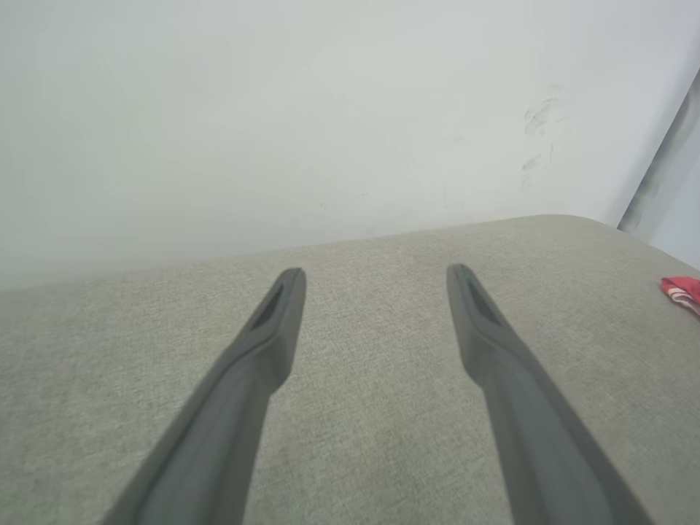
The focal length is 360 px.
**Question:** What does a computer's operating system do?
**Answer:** It manages the computer's hardware and lets other programs run on it.

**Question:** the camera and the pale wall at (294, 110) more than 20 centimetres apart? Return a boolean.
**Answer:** true

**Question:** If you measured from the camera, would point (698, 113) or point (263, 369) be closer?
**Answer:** point (263, 369)

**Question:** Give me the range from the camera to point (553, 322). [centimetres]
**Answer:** 27.3

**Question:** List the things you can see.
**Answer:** I can see two grey gripper fingers, a grey-beige surface, pale walls and a piece of red cloth with pale stripes.

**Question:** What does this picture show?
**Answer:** Two grey gripper fingers are held over a mostly bare grey-beige surface beside a pale wall.

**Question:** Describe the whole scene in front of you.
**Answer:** My two grey gripper fingers reach forward over a wide, speckled grey-beige surface that is almost empty. A pale wall with a few faint smudges rises behind it. At the right edge, part of a red fabric item with pale stripes is in view.

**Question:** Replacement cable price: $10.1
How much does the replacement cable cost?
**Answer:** $10.1

